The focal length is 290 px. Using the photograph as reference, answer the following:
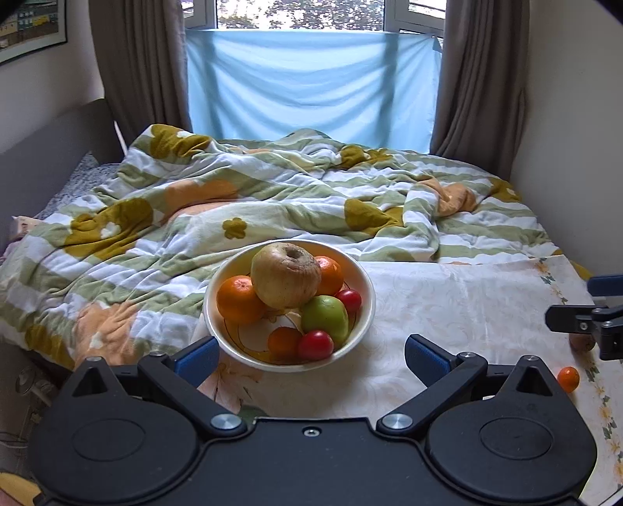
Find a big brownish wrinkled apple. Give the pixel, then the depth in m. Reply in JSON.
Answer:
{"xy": [286, 274], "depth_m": 0.261}

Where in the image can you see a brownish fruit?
[580,343]

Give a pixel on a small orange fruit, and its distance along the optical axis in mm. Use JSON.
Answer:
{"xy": [283, 343], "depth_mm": 272}

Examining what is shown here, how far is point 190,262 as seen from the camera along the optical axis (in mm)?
658

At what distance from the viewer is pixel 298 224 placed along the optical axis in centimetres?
75.0

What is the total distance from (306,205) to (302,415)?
608mm

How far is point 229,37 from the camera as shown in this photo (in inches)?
40.21

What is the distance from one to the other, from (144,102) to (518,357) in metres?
1.588

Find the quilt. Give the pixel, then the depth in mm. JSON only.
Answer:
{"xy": [164, 234], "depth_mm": 750}

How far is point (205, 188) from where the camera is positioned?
800mm

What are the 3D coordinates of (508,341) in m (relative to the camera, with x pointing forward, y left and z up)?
(0.303, -0.253, -0.089)

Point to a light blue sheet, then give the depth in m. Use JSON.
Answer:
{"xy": [312, 86], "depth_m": 1.210}

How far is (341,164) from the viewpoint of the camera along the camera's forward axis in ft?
3.453

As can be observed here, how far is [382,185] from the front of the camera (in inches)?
37.01

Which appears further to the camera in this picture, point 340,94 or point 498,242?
point 340,94

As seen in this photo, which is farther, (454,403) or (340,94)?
(340,94)

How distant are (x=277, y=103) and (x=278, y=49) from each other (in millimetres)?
293

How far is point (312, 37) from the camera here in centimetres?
103.4

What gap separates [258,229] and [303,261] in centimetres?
47.4

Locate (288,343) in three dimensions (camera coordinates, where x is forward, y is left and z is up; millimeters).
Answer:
(270, 22, -67)

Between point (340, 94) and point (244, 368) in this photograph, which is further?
point (340, 94)

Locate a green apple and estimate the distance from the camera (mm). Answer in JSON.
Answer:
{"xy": [326, 317], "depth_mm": 279}

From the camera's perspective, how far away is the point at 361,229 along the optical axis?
29.28 inches
